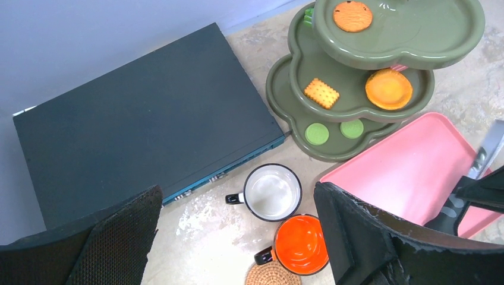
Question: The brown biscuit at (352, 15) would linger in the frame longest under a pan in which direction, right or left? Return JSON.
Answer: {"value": "right"}

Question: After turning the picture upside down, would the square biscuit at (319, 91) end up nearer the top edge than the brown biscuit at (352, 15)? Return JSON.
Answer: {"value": "yes"}

